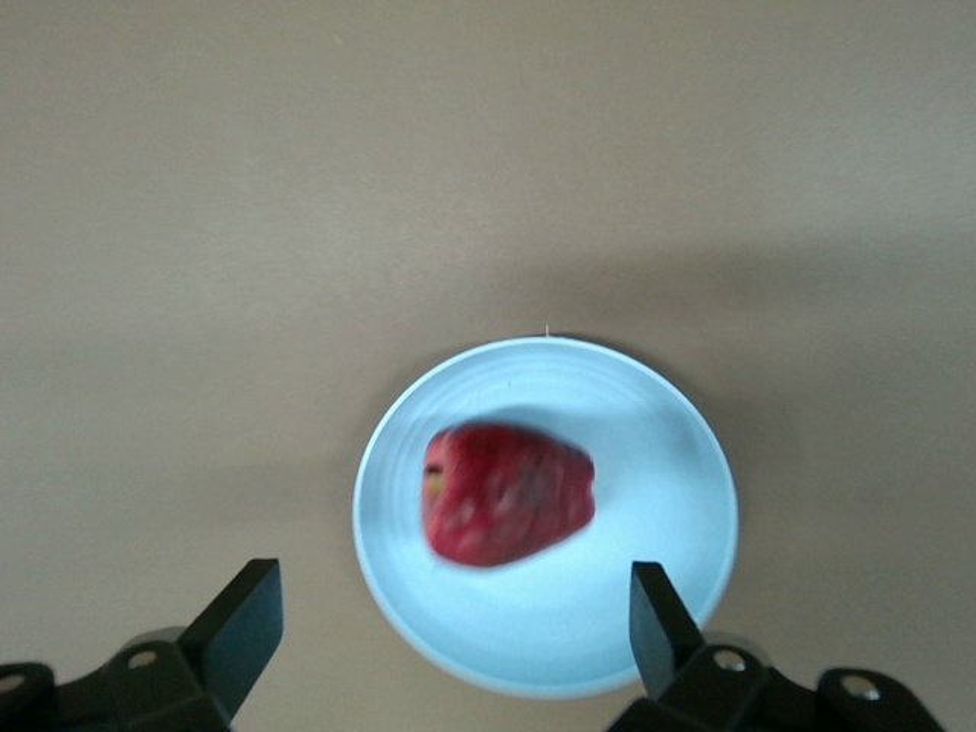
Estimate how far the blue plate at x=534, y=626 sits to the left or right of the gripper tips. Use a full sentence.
Relative to the jaws, the side-to-side position of the blue plate at x=534, y=626 is 0.034 m right.
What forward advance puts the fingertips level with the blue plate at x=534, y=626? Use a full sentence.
The approach depth from the fingertips to the blue plate at x=534, y=626 is about 0.160 m.
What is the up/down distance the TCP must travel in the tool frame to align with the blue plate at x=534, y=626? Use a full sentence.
Seen from the wrist camera, the blue plate at x=534, y=626 sits off the gripper axis vertically, at 0.095 m down.
